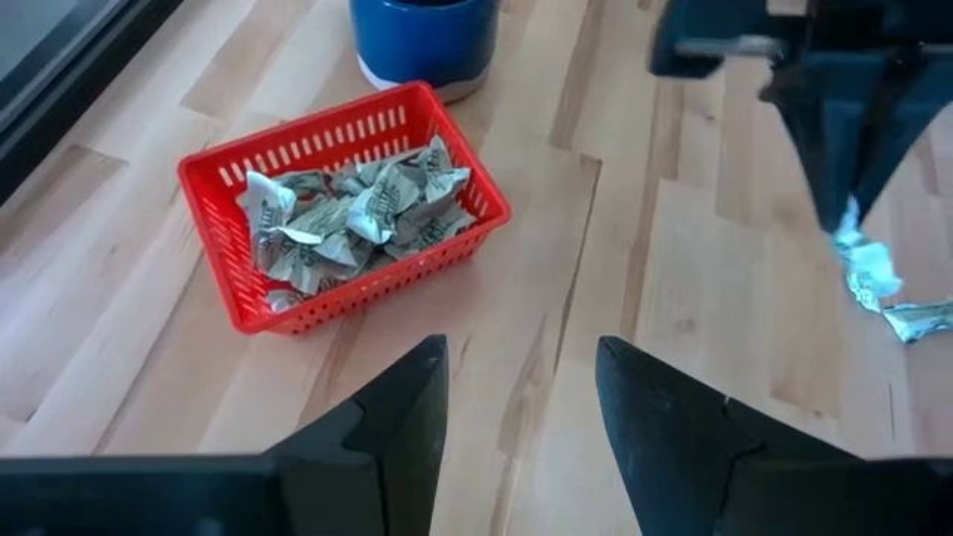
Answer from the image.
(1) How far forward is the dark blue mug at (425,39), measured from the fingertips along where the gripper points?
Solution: Counting only the direction the gripper points, the dark blue mug at (425,39) is ahead of the jaw tips by 24.6 centimeters.
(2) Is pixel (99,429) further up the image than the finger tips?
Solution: No.
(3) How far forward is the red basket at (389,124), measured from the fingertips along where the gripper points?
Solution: Counting only the direction the gripper points, the red basket at (389,124) is ahead of the jaw tips by 22.9 centimeters.
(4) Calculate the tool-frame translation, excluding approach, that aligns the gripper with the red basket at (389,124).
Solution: To center the red basket at (389,124) on the tool axis, the gripper moves 7.0 centimeters to the left and 3.9 centimeters up.
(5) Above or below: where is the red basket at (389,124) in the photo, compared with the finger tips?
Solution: In the photo, the red basket at (389,124) is above the finger tips.
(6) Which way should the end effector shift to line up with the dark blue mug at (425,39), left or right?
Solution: Compared with the jaws, the dark blue mug at (425,39) is off to the left.
